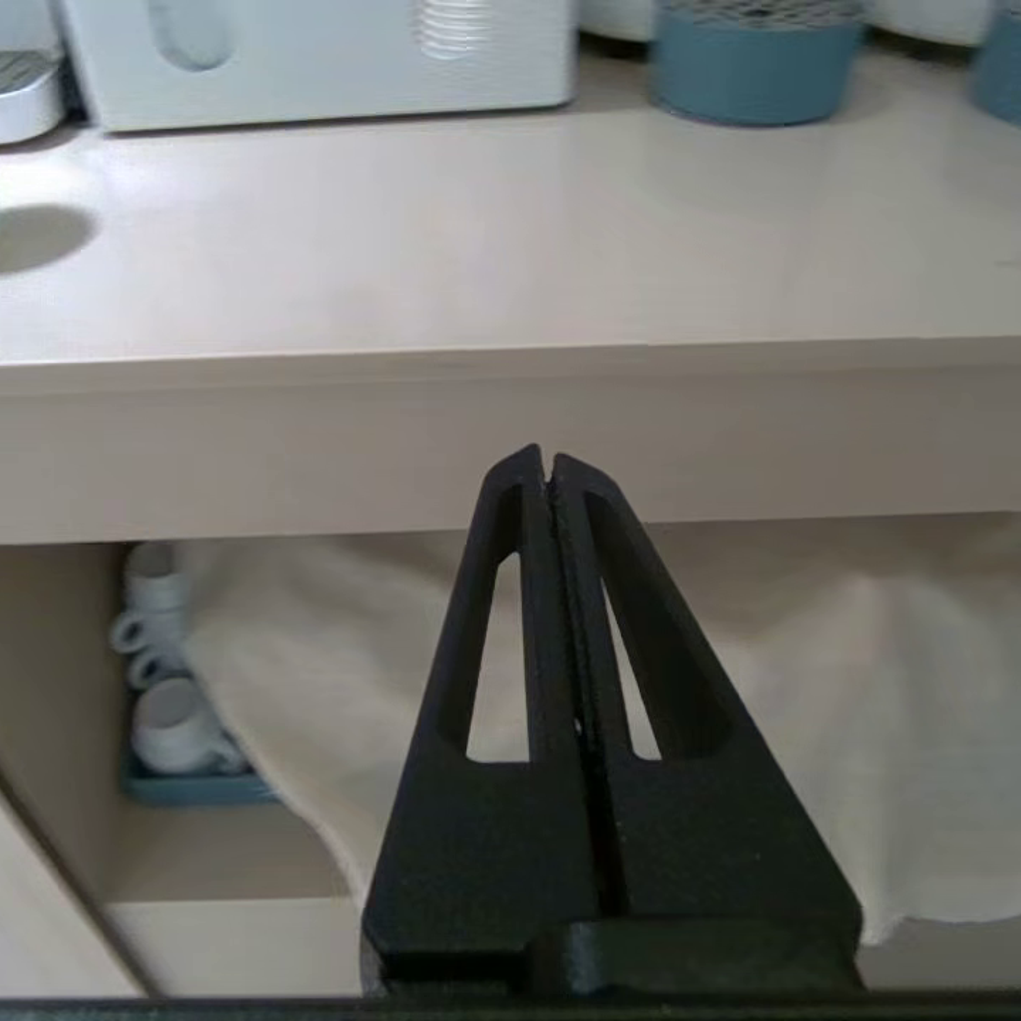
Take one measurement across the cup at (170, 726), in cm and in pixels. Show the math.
Real span ~ 7.7 cm
Edge pixels: (147, 691), (200, 771)
Apparent span = sqrt((200 - 147)**2 + (771 - 691)**2) = 96 px
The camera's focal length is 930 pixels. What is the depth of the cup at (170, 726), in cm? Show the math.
Depth = focal length * real span / apparent span = 930 * 7.7 / 96 = 74.6 cm
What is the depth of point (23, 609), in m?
0.605
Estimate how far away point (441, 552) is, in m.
0.675
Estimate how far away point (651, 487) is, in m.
0.413
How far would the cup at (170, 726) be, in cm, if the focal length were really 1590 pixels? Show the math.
Depth = focal length * real span / apparent span = 1590 * 7.7 / 96 = 127.5 cm
